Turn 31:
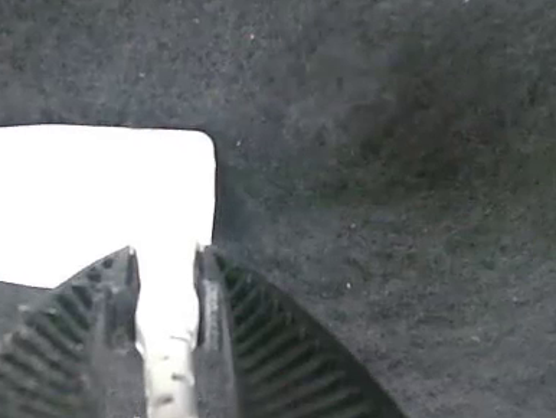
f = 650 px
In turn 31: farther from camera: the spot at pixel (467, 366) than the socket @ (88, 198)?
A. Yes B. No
A
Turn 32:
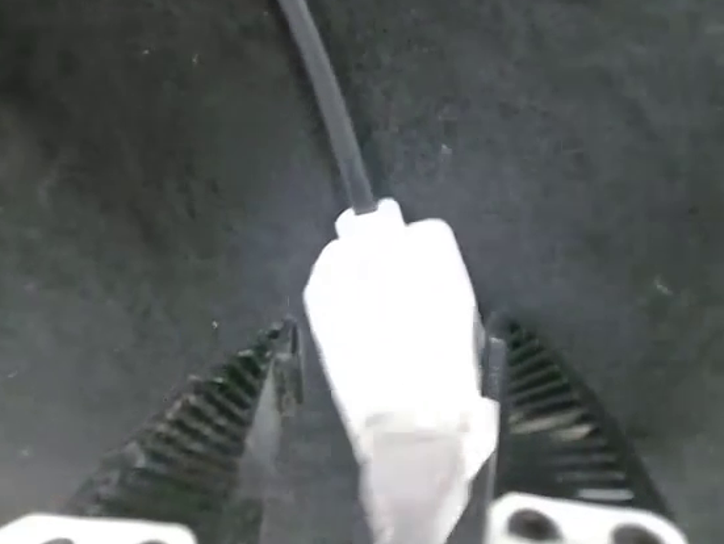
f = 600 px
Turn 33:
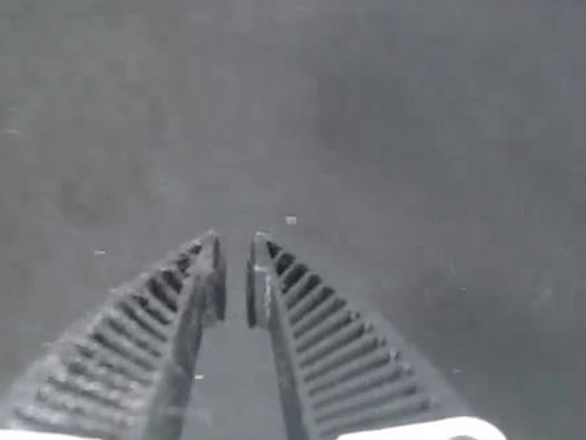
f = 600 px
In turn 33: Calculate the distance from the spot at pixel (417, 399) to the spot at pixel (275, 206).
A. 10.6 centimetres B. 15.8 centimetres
A
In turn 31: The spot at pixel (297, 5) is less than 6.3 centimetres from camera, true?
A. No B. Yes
A
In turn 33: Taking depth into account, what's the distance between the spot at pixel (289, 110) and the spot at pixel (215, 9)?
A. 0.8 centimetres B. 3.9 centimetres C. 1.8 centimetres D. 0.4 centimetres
B
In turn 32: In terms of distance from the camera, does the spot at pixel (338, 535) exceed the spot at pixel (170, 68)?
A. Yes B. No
A
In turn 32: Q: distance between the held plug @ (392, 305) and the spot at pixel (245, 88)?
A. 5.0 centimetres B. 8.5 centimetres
A
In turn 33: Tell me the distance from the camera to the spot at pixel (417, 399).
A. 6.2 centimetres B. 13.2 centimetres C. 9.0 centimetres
C
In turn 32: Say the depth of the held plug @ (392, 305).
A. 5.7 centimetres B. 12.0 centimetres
B
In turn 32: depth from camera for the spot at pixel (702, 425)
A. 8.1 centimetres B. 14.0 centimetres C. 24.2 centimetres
B
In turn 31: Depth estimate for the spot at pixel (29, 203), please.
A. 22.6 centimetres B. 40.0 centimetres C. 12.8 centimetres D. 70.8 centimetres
C
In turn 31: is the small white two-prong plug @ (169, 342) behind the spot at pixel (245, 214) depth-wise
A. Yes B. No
B
